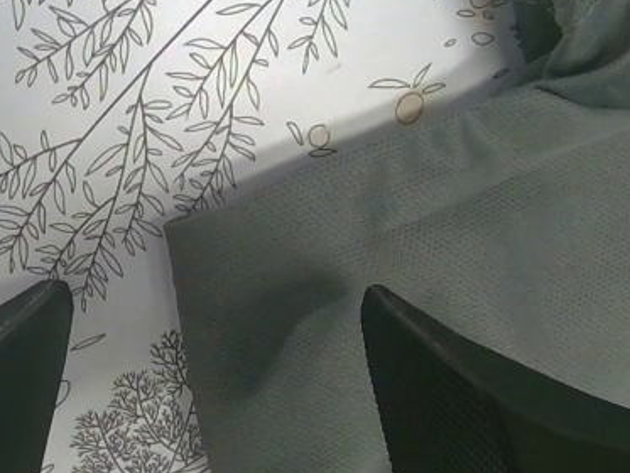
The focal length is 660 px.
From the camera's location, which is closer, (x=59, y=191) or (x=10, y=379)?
(x=10, y=379)

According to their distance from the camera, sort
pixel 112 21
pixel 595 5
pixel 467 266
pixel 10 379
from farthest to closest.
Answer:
pixel 467 266 > pixel 595 5 > pixel 112 21 > pixel 10 379

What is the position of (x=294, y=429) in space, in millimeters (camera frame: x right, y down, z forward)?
(-5, 48, 168)

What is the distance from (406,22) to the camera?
0.165 m

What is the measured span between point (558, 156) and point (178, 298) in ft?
0.338

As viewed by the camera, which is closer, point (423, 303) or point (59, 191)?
point (59, 191)

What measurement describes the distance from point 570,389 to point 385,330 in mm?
44

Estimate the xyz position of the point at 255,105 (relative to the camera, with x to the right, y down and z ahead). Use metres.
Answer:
(-0.014, -0.030, 0.153)

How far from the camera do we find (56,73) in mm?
129

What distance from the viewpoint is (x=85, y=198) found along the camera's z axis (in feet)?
0.462

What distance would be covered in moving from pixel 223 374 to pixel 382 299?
4.9cm

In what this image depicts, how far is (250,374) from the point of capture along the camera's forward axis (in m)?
0.163

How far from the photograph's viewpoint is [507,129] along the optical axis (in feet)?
0.560

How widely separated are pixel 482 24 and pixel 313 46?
0.160 ft

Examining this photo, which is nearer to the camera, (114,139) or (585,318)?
(114,139)

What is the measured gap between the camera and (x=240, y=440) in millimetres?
165

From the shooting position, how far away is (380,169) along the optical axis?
16.3 centimetres

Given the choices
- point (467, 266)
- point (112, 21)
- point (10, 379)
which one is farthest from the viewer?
point (467, 266)

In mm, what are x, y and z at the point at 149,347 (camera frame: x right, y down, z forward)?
(-41, 27, 161)

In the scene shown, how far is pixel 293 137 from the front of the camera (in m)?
0.161

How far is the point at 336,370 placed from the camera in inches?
6.59

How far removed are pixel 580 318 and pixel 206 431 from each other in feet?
0.342

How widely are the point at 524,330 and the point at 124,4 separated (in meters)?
0.130
